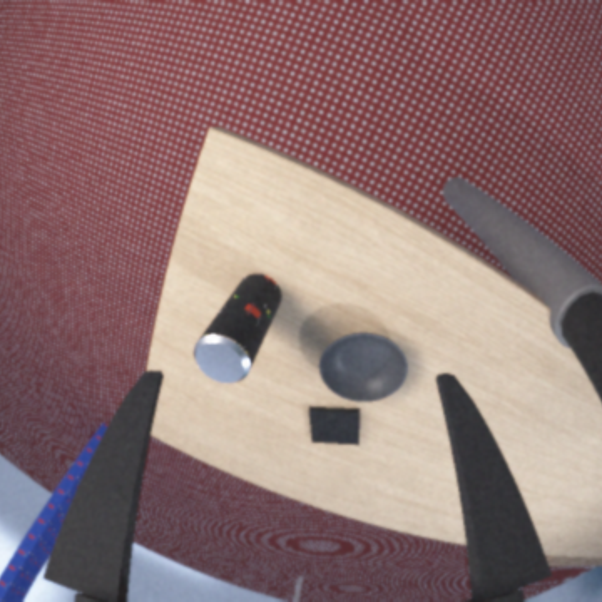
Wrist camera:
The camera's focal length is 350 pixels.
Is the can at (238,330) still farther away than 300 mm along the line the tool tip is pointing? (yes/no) no
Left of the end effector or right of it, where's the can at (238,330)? left
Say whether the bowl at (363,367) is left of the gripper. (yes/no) no
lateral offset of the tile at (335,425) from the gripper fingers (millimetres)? 56 to the right
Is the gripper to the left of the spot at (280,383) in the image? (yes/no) no
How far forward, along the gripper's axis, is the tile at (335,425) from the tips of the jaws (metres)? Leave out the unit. 0.138
